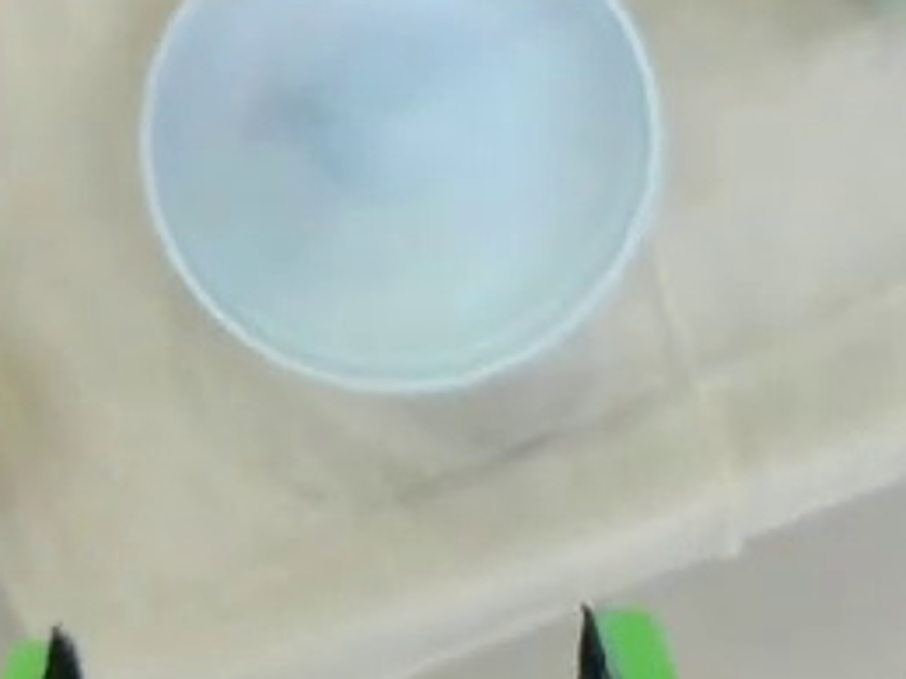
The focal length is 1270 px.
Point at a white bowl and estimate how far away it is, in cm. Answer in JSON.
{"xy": [404, 141], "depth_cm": 31.6}
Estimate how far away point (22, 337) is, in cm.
33.8
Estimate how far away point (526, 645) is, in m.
0.393
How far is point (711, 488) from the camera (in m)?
0.352
